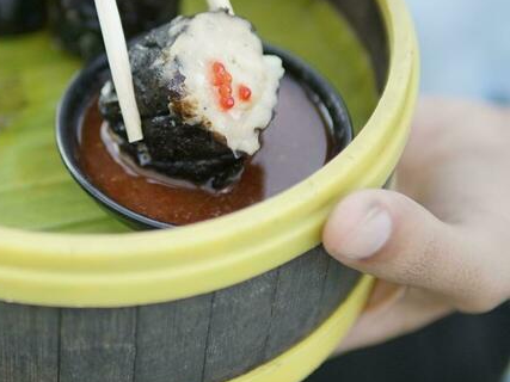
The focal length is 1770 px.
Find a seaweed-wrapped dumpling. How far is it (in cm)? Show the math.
Pixel: (197, 98)
Opposite edges: (164, 174), (238, 17)
Span in the image = sqrt((238 - 164)^2 + (174 - 17)^2) = 174 px
True span ≈ 3.9 cm
Depth = focal length * true span / span in the image = 1770 * 3.9 / 174 = 39.7 cm
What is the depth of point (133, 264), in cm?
35.6
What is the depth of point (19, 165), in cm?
42.3
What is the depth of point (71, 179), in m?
0.420
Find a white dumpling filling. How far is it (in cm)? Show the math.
Pixel: (226, 78)
Opposite edges: (200, 14), (256, 151)
Span in the image = sqrt((256 - 200)^2 + (151 - 14)^2) = 148 px
True span ≈ 3.3 cm
Depth = focal length * true span / span in the image = 1770 * 3.3 / 148 = 39.5 cm
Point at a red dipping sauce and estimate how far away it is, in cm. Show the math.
Pixel: (201, 203)
Opposite edges: (93, 182), (332, 143)
Span in the image = sqrt((332 - 93)^2 + (182 - 143)^2) = 242 px
True span ≈ 5.7 cm
Depth = focal length * true span / span in the image = 1770 * 5.7 / 242 = 41.7 cm
